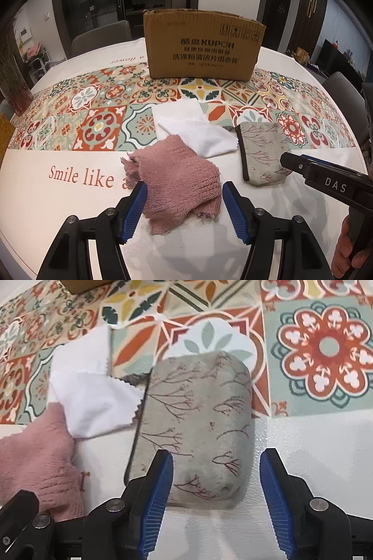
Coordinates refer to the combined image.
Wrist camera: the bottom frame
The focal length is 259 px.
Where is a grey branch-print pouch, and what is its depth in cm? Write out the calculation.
Position in the image: (199, 426)
Endpoints: (180, 506), (215, 351)
Size in pixels = √((215 − 180)² + (506 − 351)²) = 159 px
Real size ≈ 9.9 cm
Distance = focal length × real size ÷ size in pixels = 259 × 9.9 ÷ 159 = 16.1 cm
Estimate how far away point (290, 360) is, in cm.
17.4
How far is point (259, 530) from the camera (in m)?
0.131
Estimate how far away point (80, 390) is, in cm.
20.3
